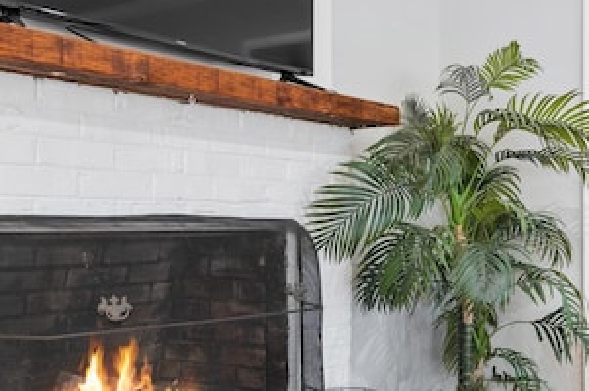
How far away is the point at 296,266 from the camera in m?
2.72

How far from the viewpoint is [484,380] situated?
3046 mm

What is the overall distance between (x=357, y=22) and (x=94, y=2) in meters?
1.32

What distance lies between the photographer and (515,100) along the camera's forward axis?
11.0ft

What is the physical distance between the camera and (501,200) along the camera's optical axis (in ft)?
9.93

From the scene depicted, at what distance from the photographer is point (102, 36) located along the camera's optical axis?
7.21 feet

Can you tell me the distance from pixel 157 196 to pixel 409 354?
4.88 ft

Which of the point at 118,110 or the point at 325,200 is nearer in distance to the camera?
the point at 118,110

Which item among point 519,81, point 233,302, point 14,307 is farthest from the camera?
point 519,81

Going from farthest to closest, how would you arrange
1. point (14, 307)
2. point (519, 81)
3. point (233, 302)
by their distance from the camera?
point (519, 81) → point (233, 302) → point (14, 307)

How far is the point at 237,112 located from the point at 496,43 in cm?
142

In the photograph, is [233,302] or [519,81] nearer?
[233,302]

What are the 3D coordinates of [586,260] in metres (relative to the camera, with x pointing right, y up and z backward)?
(1.13, -0.25, -3.18)

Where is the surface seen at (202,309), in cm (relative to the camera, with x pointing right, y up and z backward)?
(-27, -34, -241)

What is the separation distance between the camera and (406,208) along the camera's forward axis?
111 inches

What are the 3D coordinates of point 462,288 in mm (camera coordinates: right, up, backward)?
(535, -296, -2611)

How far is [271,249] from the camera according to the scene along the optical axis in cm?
267

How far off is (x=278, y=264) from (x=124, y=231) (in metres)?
0.65

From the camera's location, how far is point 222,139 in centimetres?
252

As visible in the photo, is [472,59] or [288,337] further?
[472,59]

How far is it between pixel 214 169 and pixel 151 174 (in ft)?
0.82

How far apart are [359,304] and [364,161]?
54 cm

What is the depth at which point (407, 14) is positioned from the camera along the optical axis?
3.49 m
